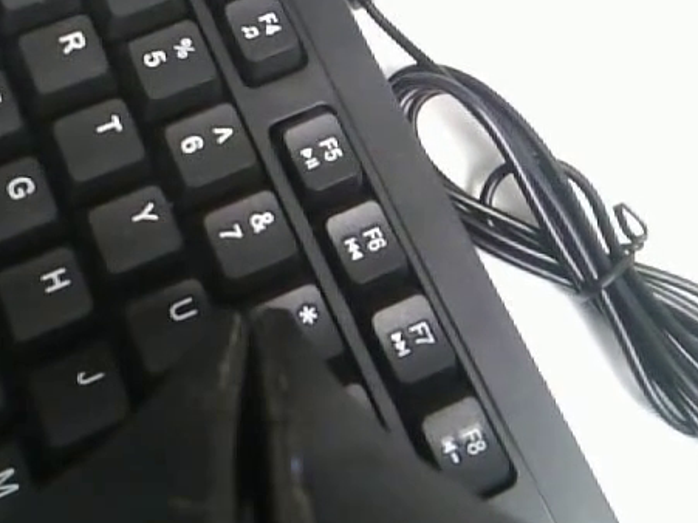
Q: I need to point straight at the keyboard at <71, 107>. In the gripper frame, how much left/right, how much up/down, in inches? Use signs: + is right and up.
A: (-1.3, 1.5)
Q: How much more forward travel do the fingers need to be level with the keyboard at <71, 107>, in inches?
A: 1.7
